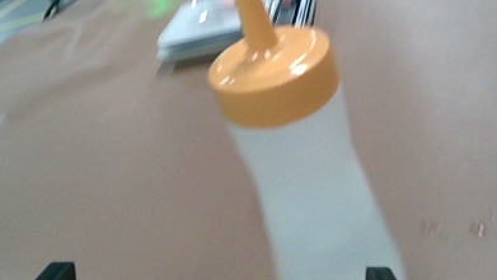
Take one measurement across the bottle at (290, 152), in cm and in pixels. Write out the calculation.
Physical size ≈ 4.8 cm
Edges: (248, 167), (350, 133)
Size in pixels = √((350 − 248)² + (167 − 133)²) = 108 px
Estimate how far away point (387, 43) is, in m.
0.521
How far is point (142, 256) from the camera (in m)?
0.357
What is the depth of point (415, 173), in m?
0.347
